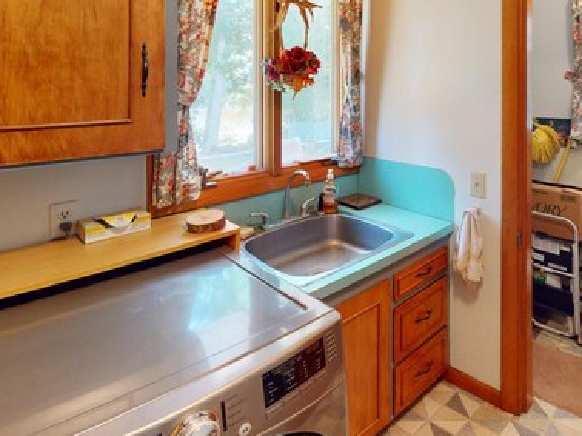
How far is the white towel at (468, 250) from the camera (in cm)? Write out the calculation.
Opposite edges: (468, 208), (468, 282)
Actual size: about 34.5 cm
Size in pixels = 282 - 208 = 74 px
Focal length: about 410 px
Depth = focal length * actual size / size in pixels = 410 * 34.5 / 74 = 191.1 cm
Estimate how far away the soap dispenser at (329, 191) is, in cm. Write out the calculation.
Opposite edges: (328, 169), (330, 214)
Actual size: about 23.3 cm
Size in pixels = sqrt((330 - 328)^2 + (214 - 169)^2) = 45 px
Depth = focal length * actual size / size in pixels = 410 * 23.3 / 45 = 212.3 cm
